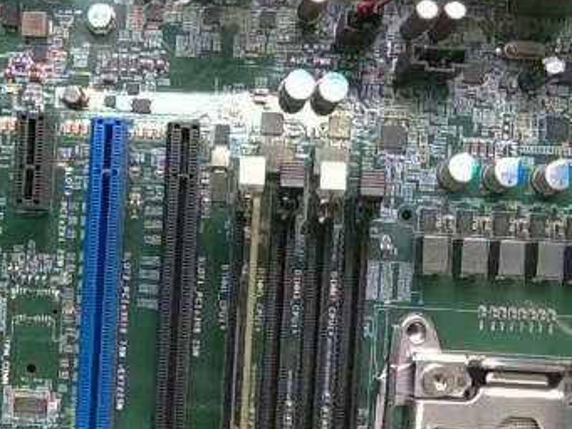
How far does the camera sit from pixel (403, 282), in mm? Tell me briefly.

189 mm, roughly.

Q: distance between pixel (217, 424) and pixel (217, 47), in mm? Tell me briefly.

~106 mm

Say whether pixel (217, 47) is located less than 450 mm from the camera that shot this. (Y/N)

Y

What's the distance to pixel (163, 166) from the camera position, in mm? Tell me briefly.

I'd estimate 181 mm.

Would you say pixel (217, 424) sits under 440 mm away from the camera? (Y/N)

Y

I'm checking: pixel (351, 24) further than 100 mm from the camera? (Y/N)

Y

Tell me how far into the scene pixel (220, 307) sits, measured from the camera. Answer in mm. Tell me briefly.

Around 182 mm.

